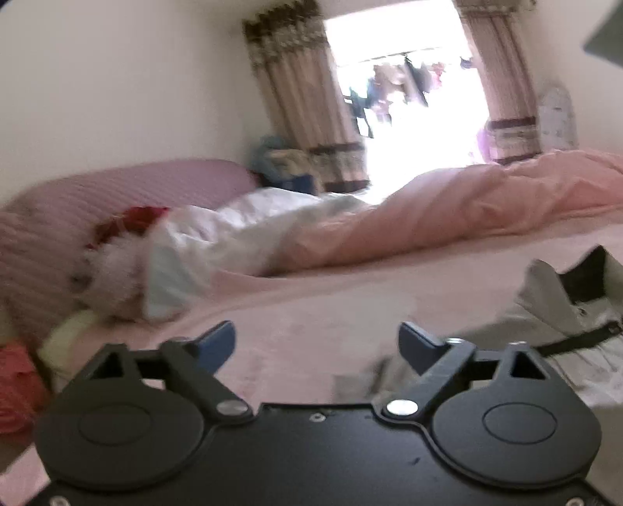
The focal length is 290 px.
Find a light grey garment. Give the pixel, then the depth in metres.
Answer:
(553, 323), 0.207 metres

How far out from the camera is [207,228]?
34.70 inches

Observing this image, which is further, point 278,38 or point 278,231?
point 278,38

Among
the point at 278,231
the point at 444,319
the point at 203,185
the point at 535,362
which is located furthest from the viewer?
the point at 203,185

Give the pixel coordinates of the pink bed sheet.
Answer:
(312, 311)

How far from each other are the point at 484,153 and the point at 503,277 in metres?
2.397

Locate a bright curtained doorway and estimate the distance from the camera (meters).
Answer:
(405, 97), 2.528 meters

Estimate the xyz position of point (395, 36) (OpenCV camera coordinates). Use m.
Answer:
(0.770, -2.108, 2.132)

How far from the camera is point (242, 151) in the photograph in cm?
228.1

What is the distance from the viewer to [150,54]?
1382 mm

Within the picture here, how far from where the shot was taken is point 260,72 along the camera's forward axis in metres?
2.422

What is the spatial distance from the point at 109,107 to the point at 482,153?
2.882 m

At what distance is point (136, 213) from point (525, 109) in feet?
9.104

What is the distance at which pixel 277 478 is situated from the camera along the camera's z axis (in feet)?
0.134

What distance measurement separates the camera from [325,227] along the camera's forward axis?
72.1cm

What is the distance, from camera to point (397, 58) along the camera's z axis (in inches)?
91.13

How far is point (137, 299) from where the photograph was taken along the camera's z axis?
2.128 feet

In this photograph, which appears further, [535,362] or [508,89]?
[508,89]

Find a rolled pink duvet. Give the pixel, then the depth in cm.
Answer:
(448, 218), 62.8 cm

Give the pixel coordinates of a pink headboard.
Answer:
[117, 187]

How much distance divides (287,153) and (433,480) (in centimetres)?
249.6

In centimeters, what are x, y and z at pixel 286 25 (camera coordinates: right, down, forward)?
(-26.8, -222.8, 215.7)
